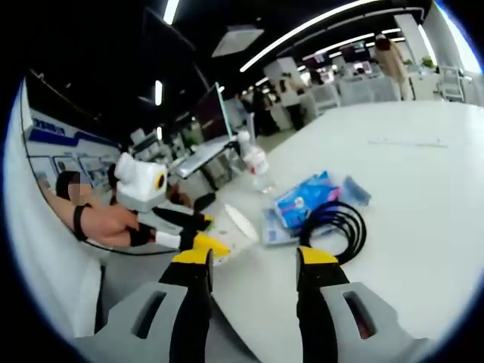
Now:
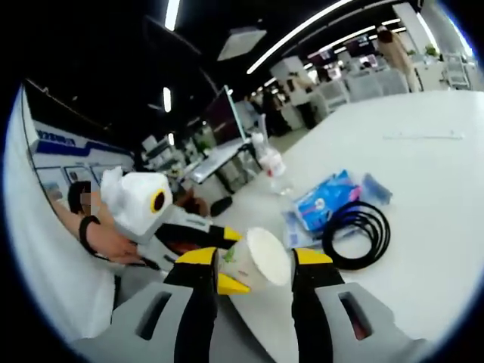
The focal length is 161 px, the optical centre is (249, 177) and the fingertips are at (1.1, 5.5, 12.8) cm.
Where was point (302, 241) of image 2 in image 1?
[281, 238]
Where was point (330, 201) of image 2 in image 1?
[310, 200]
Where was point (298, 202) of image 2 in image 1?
[278, 200]
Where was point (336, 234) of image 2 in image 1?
[313, 231]
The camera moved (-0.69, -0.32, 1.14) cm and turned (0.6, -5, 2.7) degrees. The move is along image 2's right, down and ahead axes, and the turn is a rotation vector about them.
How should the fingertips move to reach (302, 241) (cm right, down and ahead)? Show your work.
Match in image 1: (281, 238)
Lens distortion: small
Without the rotation = (281, 238) rotated by (-0.6, 5, -2.7) degrees = (299, 239)
Parallax in x = 299 − 302 = -3 px, too small to triangulate
Estimated depth ≈ 24.9 cm
Right of the camera ≈ 9.2 cm
Down from the camera ≈ 10.9 cm
From the fingertips = (right, down, depth) − fingertips = (9.2, 10.9, 24.9) − (1.1, 5.5, 12.8) = (8.1, 5.4, 12.1) cm
Between the fingers? no
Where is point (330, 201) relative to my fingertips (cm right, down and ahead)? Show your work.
Match in image 1: (310, 200)
Lens distortion: small
Without the rotation = (310, 200) rotated by (-0.6, 5, -2.7) degrees = (328, 199)
Parallax in x = 328 − 330 = -2 px, too small to triangulate
Estimated depth ≈ 27.4 cm
Right of the camera ≈ 15.4 cm
Down from the camera ≈ 4.5 cm
From the fingertips = (right, down, depth) − fingertips = (15.4, 4.5, 27.4) − (1.1, 5.5, 12.8) = (14.3, -1.0, 14.6) cm
Between the fingers? no
